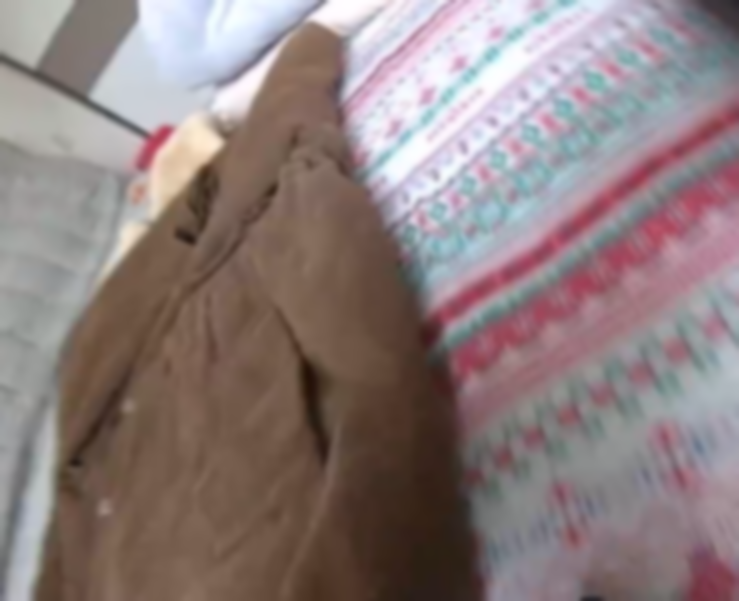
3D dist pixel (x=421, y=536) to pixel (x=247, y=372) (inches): 5.5
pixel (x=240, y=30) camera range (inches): 23.4
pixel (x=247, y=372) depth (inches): 10.5
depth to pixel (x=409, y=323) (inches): 8.5
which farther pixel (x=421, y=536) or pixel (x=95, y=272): pixel (x=95, y=272)
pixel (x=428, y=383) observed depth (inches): 7.6
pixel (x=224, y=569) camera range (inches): 7.3
